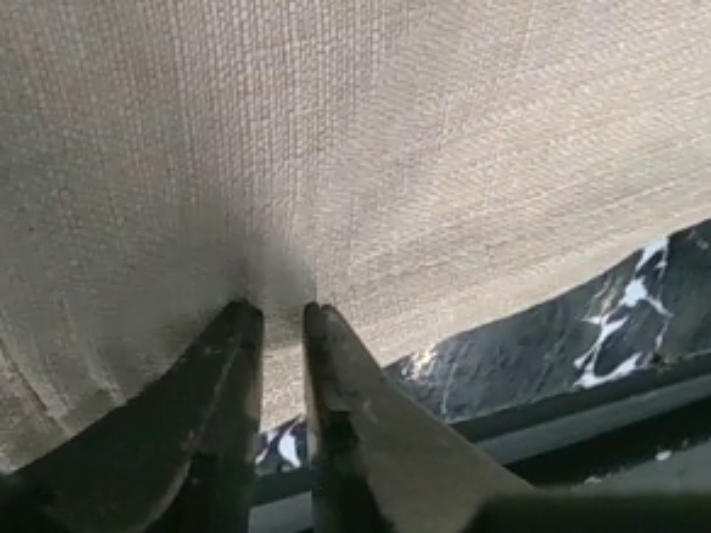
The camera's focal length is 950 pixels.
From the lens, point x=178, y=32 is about 0.11 m away.
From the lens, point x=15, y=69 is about 0.10 m away.
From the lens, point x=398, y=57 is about 0.12 m away.
